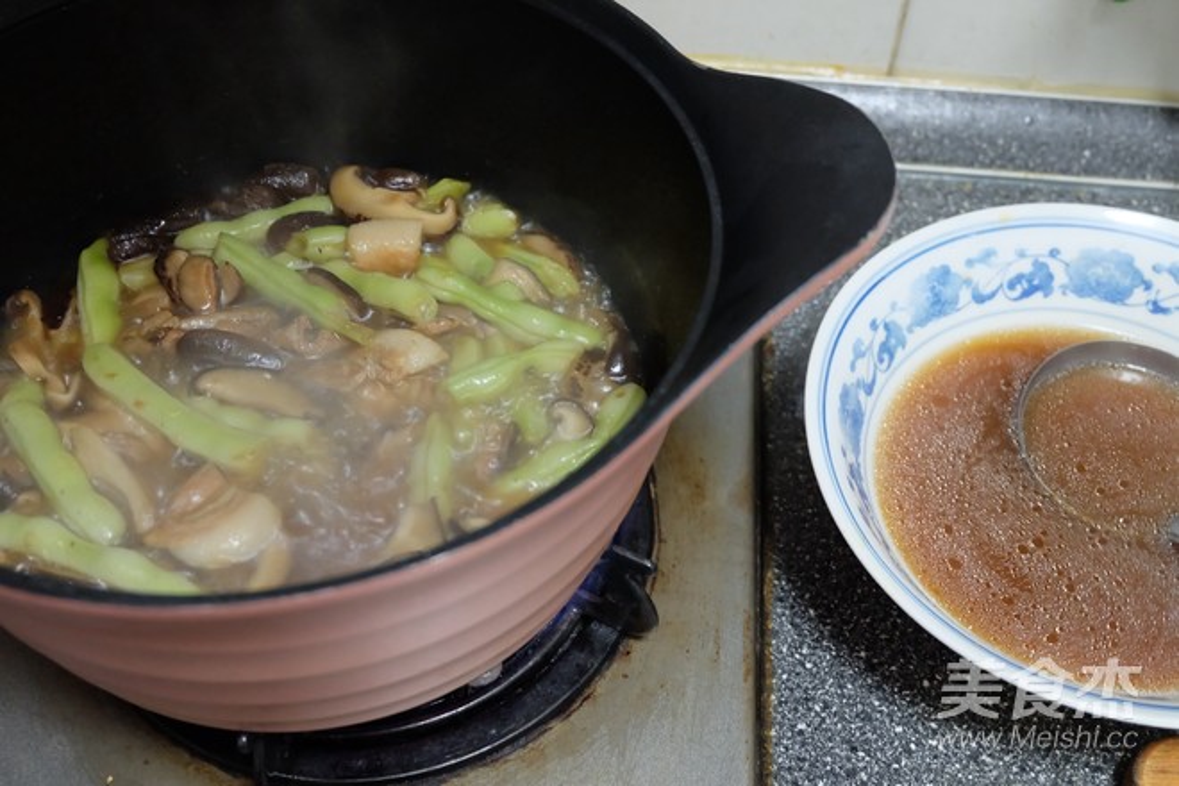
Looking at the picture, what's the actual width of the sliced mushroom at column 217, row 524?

2.5 centimetres.

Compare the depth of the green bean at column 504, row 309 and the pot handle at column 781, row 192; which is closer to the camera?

The pot handle.

